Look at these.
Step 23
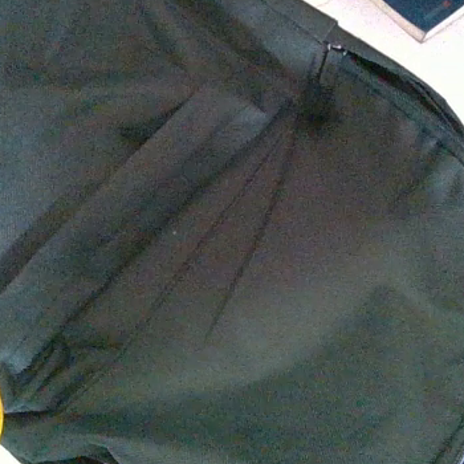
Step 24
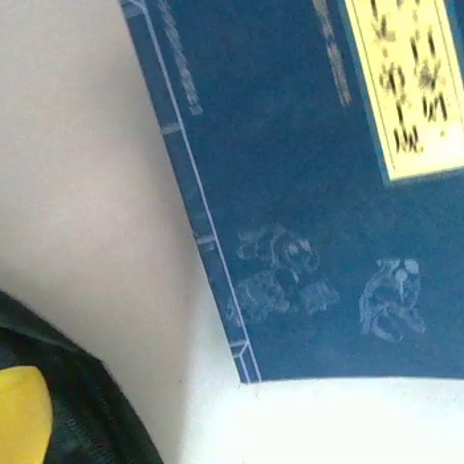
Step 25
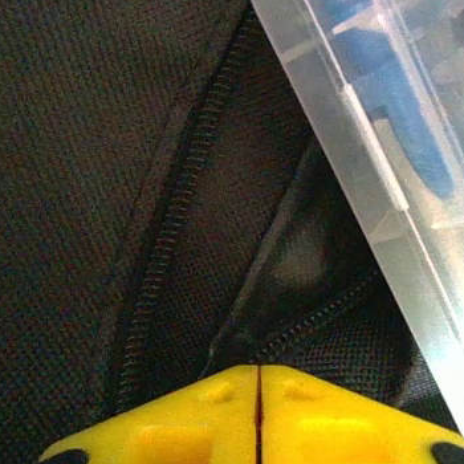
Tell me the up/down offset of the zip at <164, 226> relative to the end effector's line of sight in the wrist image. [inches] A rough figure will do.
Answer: About 1 inch up.
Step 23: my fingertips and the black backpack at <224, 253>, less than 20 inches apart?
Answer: Yes
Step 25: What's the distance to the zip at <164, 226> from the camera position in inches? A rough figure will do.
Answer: About 4 inches.
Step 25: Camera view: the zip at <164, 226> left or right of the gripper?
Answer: Left, I think.
